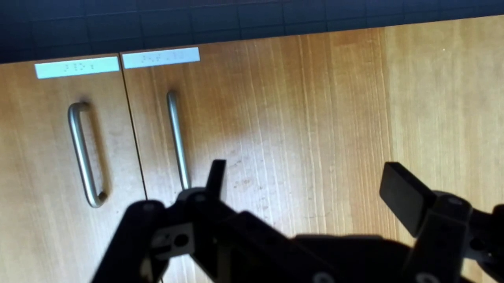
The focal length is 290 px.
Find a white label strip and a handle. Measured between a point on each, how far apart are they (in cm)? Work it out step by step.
White label strip: at (184, 55), depth ~ 30.0 cm
Handle: at (77, 107), depth ~ 27.4 cm
Offset in the image plane ~ 11.1 cm
Depth offset = 30.0 - 27.4 = 2.6 cm
Distance = sqrt(offset in the image plane**2 + depth offset**2) = sqrt(11.1**2 + 2.6**2) = 11.4 cm
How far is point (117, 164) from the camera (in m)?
0.304
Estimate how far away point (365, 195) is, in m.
0.355
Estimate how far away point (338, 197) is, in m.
0.348
